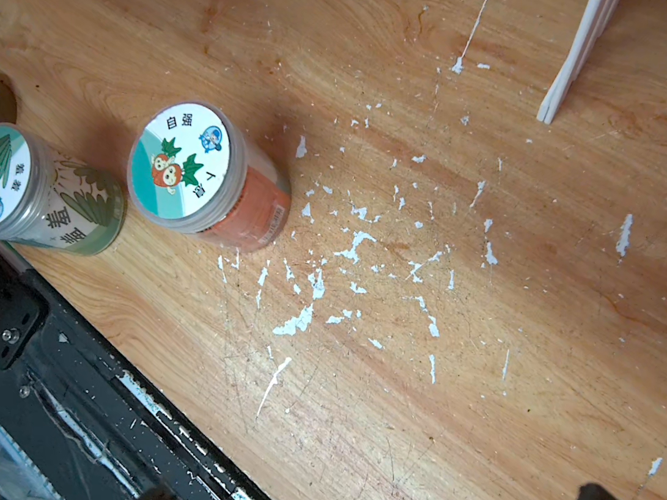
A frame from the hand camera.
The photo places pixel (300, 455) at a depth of 30.9cm.
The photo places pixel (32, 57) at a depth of 49.1cm.
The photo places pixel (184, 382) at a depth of 35.3cm.
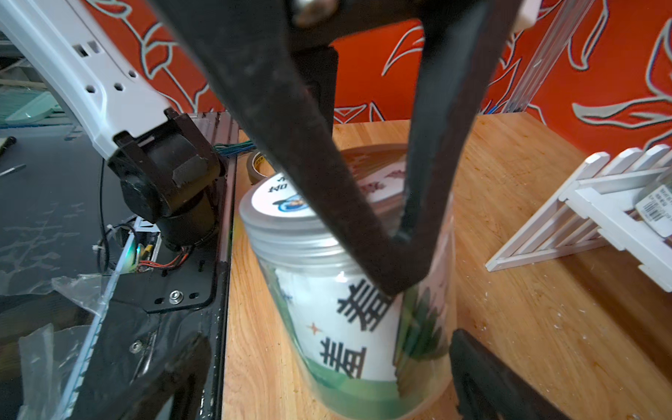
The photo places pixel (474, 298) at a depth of 31.1cm.
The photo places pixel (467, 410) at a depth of 8.8cm.
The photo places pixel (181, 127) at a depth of 23.1cm.
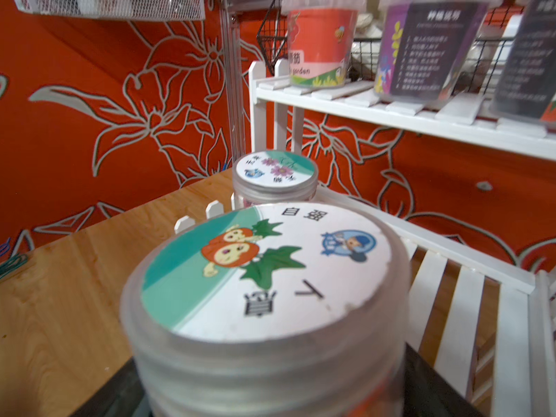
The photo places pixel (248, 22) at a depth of 58.2cm.
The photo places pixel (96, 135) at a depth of 50.4cm.
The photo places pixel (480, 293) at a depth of 22.2cm.
